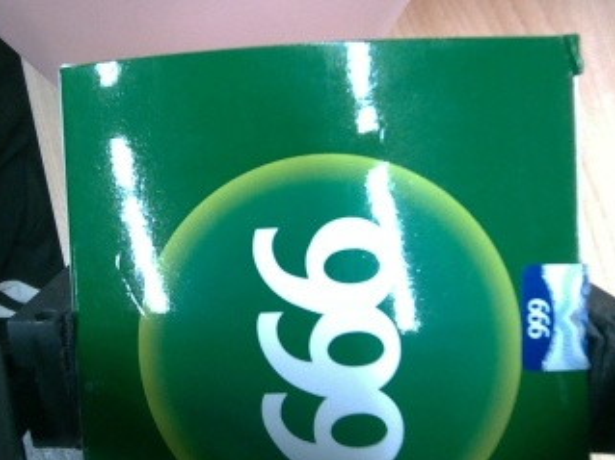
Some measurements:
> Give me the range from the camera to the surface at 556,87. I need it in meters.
0.066m
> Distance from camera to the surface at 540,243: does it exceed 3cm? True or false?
True
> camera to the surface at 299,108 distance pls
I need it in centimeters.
6.3cm
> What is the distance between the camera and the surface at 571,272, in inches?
2.7in
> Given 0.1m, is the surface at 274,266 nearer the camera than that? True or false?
True
